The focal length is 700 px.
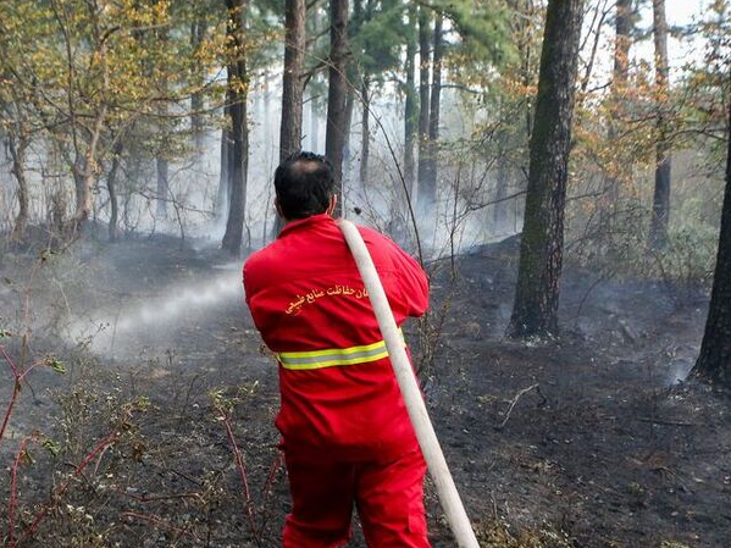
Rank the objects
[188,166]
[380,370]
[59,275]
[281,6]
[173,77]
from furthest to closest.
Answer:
[188,166] > [281,6] > [173,77] > [59,275] > [380,370]

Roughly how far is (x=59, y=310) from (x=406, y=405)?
7319 mm

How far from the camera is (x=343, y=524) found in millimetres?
2652

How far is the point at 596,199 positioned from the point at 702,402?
9284 mm

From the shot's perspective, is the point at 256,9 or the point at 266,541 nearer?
the point at 266,541

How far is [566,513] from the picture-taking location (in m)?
4.67

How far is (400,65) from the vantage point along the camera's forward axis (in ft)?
73.7

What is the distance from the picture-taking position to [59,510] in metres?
3.18

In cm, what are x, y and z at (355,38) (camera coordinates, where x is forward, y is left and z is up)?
(1952, 38, 650)

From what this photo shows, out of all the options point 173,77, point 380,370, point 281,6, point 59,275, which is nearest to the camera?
point 380,370

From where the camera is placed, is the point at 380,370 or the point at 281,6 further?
the point at 281,6

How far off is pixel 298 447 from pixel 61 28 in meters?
10.5

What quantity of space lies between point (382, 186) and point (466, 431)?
24301 millimetres

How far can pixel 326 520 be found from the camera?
2.63 metres

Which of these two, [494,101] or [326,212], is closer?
[326,212]

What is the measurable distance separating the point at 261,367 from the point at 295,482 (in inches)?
207

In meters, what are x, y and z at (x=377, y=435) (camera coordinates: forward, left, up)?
(2.48, -0.03, -0.56)

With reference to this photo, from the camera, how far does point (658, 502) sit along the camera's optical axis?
5162 mm

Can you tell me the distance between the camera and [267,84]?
15.7m

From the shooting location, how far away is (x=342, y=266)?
8.54ft

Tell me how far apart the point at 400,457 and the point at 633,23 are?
66.3 ft

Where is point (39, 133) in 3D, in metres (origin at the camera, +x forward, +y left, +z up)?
(12.03, 6.02, 2.61)

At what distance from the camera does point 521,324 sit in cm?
906
